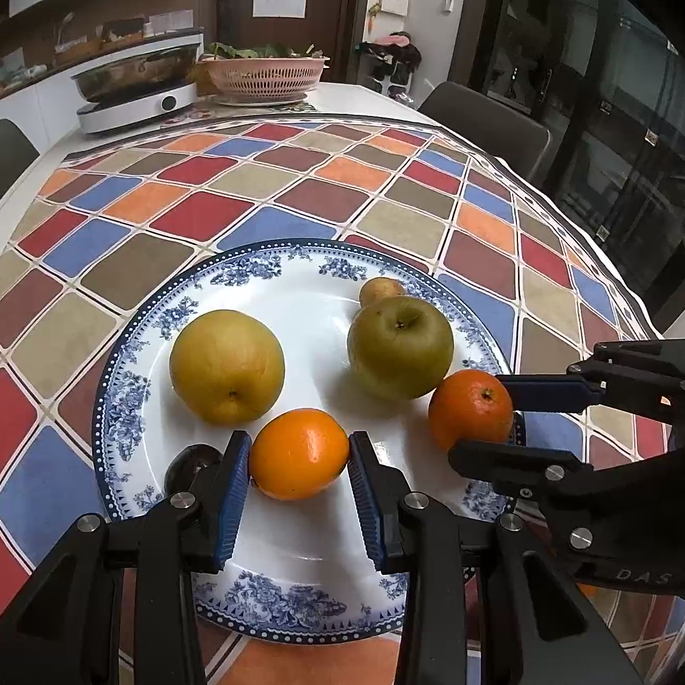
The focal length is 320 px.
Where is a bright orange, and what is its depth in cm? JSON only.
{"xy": [299, 453], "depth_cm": 10.6}
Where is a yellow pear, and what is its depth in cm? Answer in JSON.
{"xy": [227, 367], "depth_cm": 11.7}
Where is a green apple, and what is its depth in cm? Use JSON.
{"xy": [401, 346], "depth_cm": 12.6}
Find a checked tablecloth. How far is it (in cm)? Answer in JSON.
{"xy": [135, 264], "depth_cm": 20.7}
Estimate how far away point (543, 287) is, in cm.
22.8
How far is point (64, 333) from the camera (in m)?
0.171
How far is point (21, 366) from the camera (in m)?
0.155
